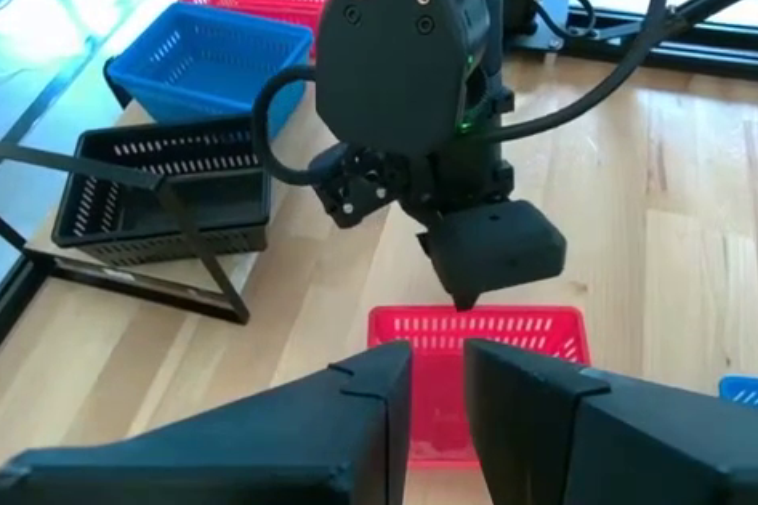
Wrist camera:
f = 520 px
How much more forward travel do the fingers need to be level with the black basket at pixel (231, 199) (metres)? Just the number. 0.364
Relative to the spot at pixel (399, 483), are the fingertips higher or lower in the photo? higher
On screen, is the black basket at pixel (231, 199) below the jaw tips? no
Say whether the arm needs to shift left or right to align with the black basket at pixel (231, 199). left
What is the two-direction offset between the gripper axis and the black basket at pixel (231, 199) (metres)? 0.147 to the left; 0.039 down
